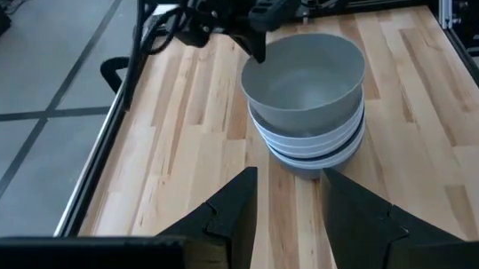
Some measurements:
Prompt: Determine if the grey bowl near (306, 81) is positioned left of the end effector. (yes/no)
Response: No

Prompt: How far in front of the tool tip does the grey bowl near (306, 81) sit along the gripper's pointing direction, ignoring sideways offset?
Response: ~335 mm

